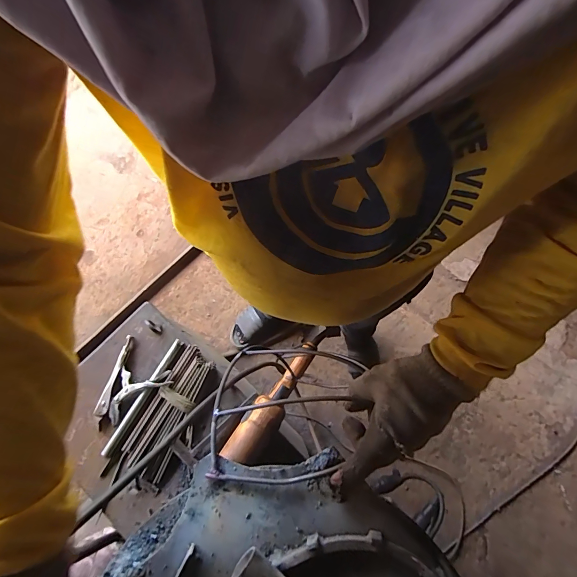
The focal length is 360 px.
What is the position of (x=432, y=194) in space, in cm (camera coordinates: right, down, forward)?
(8.3, -5.4, 20.8)

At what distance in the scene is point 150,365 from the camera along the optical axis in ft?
2.349

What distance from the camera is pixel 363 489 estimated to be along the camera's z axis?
368 mm

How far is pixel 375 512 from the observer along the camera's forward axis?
363 millimetres

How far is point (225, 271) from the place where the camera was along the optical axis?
1.089ft

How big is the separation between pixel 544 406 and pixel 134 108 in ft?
4.727

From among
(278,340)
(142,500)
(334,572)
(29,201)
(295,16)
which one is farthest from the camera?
(278,340)

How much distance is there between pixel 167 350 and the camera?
2.381 feet

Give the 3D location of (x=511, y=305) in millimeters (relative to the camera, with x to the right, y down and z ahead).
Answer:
(195, 15, 316)

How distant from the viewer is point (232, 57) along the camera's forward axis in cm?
14.8

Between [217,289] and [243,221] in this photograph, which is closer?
[243,221]

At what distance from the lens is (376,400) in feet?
1.226

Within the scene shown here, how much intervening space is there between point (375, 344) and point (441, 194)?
3.465 ft

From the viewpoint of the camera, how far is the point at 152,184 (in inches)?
57.75

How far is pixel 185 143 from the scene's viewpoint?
0.503 ft

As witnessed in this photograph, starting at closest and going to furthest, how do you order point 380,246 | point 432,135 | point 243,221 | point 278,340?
point 432,135
point 380,246
point 243,221
point 278,340

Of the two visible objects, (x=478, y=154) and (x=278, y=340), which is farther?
(x=278, y=340)

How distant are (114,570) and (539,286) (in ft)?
1.621

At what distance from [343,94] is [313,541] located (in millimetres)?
382

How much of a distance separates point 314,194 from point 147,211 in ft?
4.420

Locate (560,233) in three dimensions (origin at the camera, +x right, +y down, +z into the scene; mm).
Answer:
(213, -43, 283)

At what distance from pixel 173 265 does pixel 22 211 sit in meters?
1.149

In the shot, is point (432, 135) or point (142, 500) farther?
point (142, 500)
